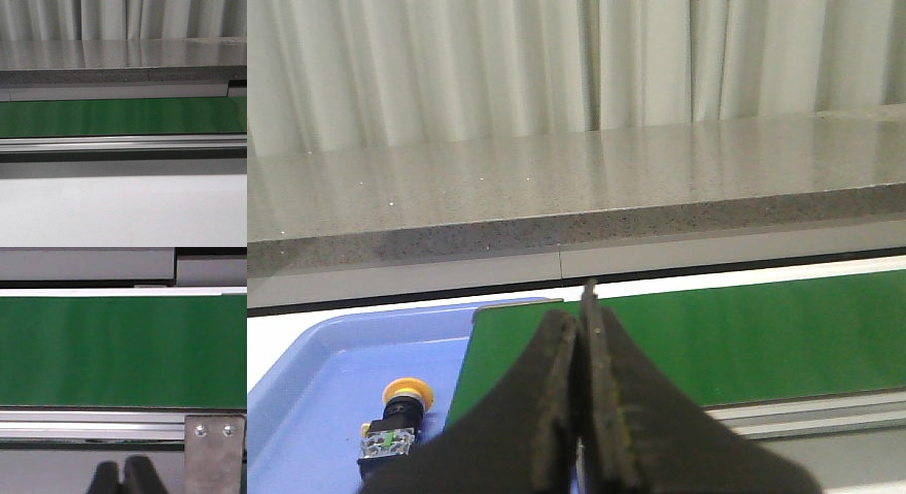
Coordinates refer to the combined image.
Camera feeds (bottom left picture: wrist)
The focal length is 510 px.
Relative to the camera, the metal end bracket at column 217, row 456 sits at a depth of 11.9 inches.
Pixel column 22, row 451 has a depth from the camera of 14.7 inches.
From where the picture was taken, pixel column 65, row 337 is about 14.4 inches away.
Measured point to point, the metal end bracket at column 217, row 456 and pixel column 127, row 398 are 2.5 inches apart.
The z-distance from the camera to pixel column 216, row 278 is 23.8 inches.
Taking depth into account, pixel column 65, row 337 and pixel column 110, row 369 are 2.2 inches apart.
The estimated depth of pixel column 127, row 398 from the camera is 11.9 inches.
